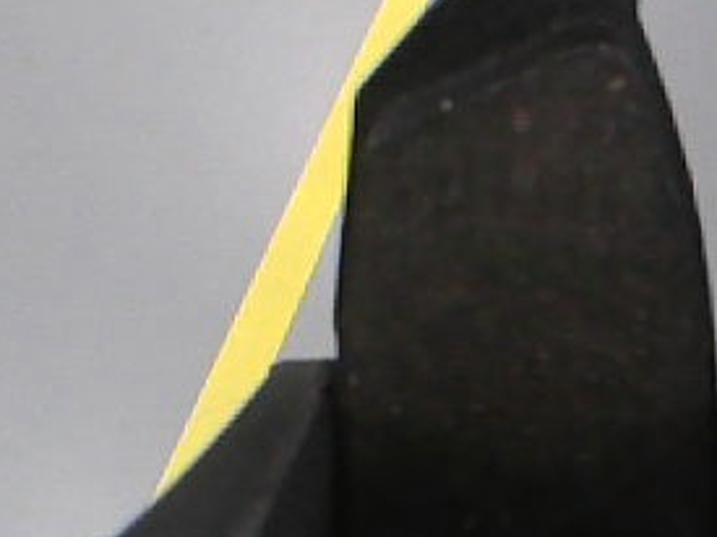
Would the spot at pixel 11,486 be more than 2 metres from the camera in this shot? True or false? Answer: false
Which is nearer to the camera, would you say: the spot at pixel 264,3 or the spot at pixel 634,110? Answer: the spot at pixel 634,110
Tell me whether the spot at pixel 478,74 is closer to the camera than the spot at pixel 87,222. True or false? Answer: true
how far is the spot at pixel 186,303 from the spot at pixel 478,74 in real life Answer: 1.41 metres
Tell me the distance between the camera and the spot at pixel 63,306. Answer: 1.41 metres
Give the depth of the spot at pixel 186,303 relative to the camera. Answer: 1.50 metres
